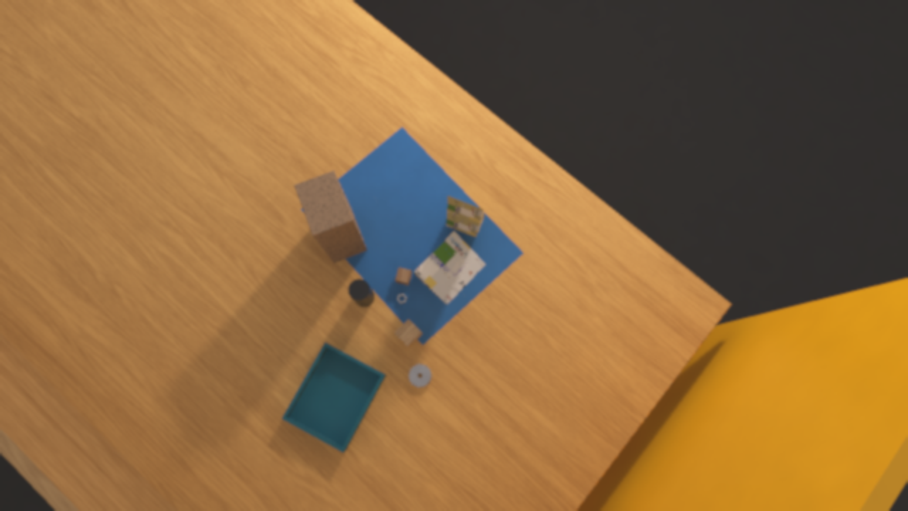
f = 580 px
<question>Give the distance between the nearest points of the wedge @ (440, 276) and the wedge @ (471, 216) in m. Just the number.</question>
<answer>0.011</answer>
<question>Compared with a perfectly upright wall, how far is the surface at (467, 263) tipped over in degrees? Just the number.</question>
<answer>73</answer>
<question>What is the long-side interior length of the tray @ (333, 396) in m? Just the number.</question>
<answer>0.133</answer>
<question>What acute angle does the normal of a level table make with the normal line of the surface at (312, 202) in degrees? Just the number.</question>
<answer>0</answer>
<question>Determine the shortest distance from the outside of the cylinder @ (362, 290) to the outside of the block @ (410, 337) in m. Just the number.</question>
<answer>0.070</answer>
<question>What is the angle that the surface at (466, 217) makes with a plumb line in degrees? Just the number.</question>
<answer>0</answer>
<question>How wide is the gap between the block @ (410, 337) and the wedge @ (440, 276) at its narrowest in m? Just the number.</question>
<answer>0.069</answer>
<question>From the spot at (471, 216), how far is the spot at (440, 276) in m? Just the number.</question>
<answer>0.140</answer>
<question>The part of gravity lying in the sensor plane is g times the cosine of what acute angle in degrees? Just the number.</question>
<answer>76</answer>
